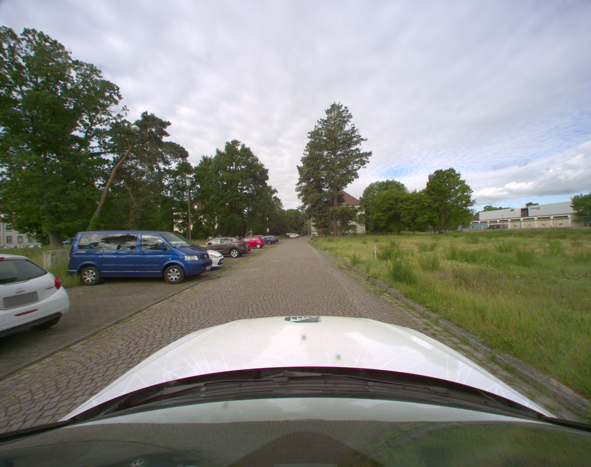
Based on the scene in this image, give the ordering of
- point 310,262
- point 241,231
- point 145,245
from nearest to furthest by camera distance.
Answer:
point 145,245 → point 310,262 → point 241,231

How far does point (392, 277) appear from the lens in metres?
6.22

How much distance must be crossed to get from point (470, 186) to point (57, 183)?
195 ft

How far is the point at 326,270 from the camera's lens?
941 centimetres

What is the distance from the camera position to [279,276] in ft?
26.6

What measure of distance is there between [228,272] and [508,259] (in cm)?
1113

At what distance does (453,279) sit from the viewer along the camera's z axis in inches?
216

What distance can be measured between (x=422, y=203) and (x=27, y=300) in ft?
153

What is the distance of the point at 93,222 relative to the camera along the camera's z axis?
29167mm

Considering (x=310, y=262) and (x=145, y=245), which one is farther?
(x=310, y=262)

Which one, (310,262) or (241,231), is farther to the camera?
(241,231)

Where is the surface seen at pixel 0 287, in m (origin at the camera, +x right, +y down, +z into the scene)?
(-4.44, 0.81, 3.28)

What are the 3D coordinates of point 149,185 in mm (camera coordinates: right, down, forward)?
(-22465, -6875, 33108)

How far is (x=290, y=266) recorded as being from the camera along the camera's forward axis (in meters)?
10.6

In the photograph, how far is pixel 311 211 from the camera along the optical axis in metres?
50.5

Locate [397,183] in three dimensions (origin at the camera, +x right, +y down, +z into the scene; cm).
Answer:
(3157, -1557, 7121)

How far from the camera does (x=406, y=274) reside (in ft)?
19.2

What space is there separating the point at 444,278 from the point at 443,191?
126 ft

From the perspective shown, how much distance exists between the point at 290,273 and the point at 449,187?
3689 centimetres

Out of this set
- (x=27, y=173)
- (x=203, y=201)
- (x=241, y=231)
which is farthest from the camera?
(x=241, y=231)

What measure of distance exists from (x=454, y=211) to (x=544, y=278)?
33172mm

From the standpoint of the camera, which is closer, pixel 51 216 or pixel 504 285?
pixel 504 285

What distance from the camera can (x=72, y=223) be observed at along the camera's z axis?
29.4m
